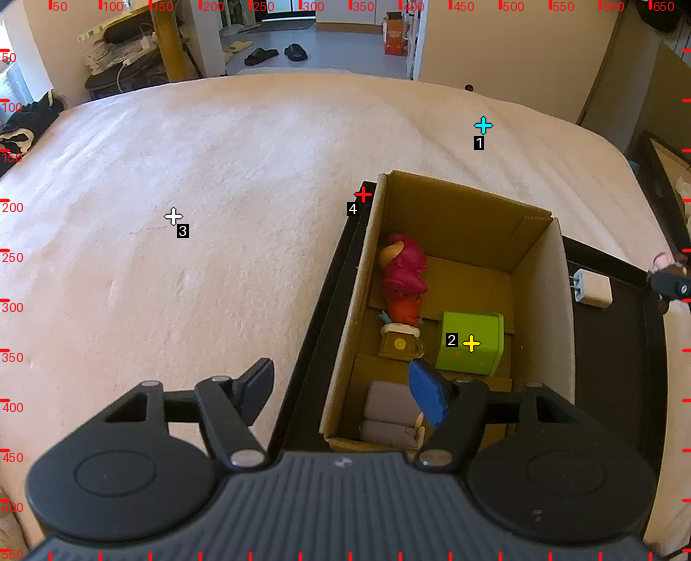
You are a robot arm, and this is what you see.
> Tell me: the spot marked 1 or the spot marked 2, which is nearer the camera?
the spot marked 2
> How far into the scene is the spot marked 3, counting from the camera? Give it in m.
about 0.345 m
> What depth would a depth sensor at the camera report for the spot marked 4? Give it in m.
about 0.330 m
